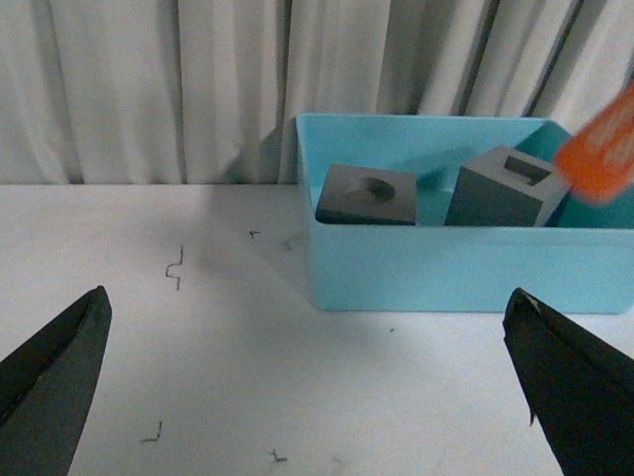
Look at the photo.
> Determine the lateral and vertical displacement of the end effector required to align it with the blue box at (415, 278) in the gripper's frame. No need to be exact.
Right 134 millimeters, down 211 millimeters.
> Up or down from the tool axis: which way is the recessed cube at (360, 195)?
Down.
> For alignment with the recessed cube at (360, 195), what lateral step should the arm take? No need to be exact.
Right 97 millimeters.
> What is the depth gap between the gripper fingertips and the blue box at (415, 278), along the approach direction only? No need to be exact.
254 millimeters.
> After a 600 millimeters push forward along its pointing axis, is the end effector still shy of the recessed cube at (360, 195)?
No.
